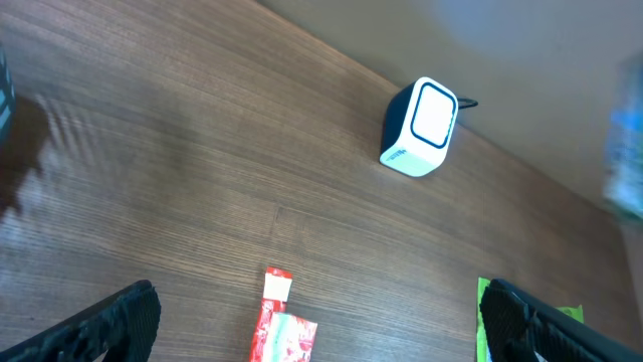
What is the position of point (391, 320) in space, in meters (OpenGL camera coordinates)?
(0.090, -0.181, -0.425)

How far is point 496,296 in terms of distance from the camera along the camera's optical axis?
0.088 meters

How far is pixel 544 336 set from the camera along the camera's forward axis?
0.228ft

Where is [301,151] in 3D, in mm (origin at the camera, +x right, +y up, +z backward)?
(-27, 40, -432)

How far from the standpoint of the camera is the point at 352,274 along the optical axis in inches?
16.38

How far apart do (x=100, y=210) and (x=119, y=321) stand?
27.5cm

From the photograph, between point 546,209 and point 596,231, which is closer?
point 546,209

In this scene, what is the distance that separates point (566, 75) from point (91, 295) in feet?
2.196

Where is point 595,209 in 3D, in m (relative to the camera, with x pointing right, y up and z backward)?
(0.693, -0.070, -0.818)

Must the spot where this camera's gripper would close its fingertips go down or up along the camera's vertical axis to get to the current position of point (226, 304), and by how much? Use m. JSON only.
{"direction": "down", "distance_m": 0.091}

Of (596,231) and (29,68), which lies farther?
(596,231)

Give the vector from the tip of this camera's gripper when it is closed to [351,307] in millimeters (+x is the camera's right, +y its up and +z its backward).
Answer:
(37, -121, -306)

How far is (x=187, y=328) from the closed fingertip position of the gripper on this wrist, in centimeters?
27.1

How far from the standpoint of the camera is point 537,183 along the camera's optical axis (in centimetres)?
71.0

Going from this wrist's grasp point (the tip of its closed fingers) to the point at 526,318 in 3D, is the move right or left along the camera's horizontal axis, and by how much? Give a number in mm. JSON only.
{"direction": "right", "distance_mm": 48}

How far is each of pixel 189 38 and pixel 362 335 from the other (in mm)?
421

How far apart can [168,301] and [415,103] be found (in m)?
0.388

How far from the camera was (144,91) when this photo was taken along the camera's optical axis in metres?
0.352

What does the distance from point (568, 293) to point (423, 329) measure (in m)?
0.410

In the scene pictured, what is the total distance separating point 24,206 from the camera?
27.5 centimetres

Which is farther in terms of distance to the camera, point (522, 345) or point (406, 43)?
point (406, 43)

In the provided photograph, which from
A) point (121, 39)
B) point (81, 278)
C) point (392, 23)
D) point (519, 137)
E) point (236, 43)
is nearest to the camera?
point (81, 278)

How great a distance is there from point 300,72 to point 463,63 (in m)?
0.258

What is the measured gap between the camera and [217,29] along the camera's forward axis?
16.55 inches

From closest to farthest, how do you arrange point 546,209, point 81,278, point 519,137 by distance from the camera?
point 81,278 < point 519,137 < point 546,209

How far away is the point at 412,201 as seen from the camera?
1.660 ft

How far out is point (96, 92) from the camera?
0.329 meters
